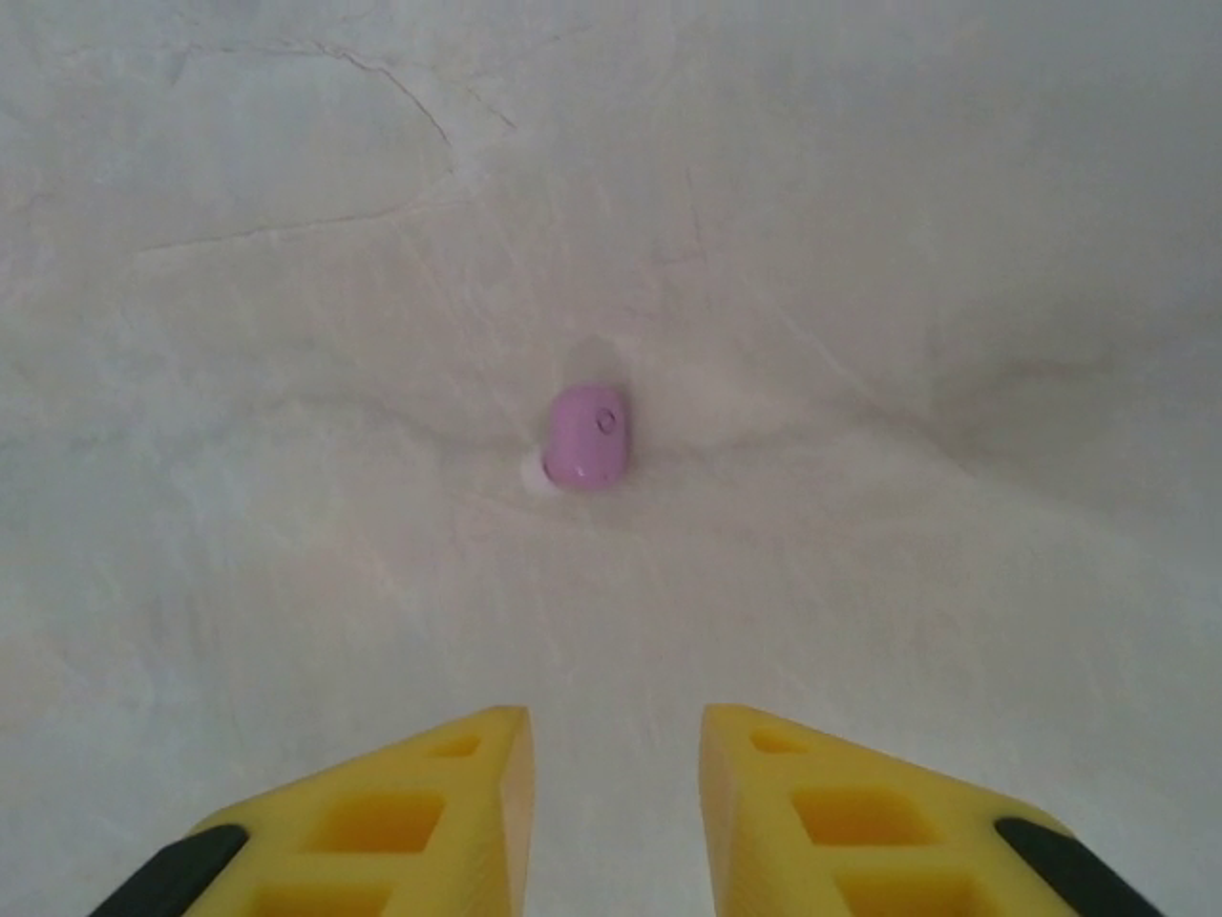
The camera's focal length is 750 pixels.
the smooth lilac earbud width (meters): 0.015
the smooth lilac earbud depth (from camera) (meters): 0.145
